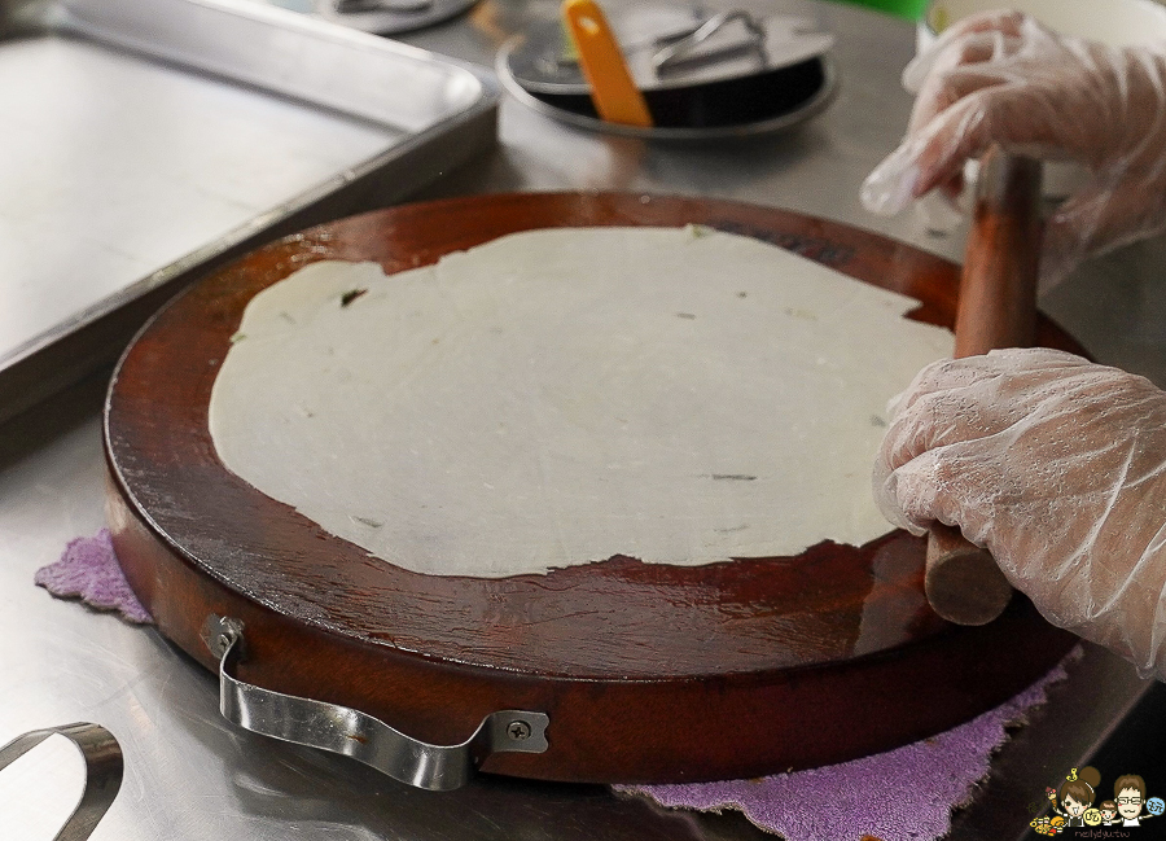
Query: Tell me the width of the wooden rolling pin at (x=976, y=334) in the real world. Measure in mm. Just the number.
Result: 32
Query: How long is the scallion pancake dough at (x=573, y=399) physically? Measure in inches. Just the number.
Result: 13.2
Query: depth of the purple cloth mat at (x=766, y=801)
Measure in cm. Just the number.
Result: 67.3
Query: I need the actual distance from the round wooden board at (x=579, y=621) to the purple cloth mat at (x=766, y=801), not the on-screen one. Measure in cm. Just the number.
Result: 9.8
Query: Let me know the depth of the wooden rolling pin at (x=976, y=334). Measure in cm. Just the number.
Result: 78.7
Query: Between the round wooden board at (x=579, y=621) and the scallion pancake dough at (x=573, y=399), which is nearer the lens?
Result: round wooden board
